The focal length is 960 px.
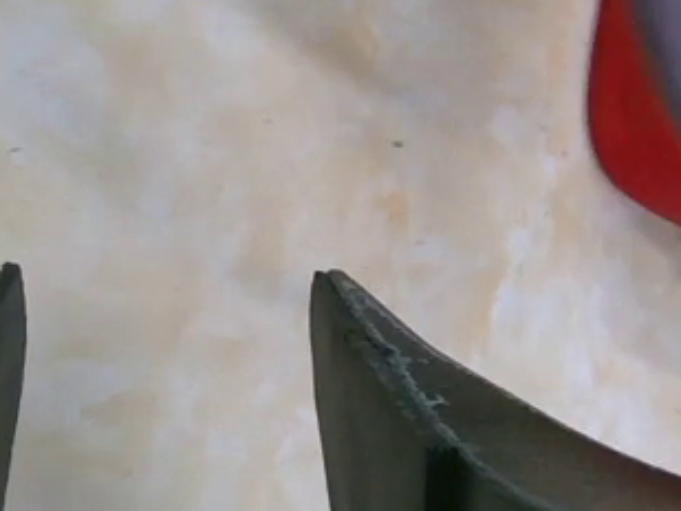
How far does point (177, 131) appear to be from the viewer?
0.226 m

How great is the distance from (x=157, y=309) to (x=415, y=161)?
0.313ft

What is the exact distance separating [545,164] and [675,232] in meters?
0.085

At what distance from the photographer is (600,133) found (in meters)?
0.339

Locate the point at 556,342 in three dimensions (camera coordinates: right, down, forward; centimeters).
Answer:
(7.0, 2.8, 33.8)

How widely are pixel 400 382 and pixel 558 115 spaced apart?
241mm

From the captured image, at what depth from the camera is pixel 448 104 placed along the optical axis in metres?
0.291

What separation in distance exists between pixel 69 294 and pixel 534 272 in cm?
16.9

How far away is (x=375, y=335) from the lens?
0.121 meters

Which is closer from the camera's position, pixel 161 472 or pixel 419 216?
pixel 161 472

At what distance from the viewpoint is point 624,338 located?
365mm

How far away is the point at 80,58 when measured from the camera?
0.677ft

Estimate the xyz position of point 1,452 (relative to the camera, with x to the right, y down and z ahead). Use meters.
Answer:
(-0.046, 0.027, 0.126)

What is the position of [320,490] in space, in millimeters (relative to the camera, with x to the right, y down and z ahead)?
(-7, 64, 268)

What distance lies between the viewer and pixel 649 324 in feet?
1.231

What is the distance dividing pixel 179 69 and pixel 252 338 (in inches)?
2.81

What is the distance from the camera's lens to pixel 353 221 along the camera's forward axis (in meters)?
0.269

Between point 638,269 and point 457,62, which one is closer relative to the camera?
point 457,62

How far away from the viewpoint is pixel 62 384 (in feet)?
0.692

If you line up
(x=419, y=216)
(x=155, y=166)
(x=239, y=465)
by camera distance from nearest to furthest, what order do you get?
(x=155, y=166), (x=239, y=465), (x=419, y=216)

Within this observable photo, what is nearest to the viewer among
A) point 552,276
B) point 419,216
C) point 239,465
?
point 239,465

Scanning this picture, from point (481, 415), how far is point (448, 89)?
0.672 ft

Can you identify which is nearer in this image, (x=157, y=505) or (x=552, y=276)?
(x=157, y=505)
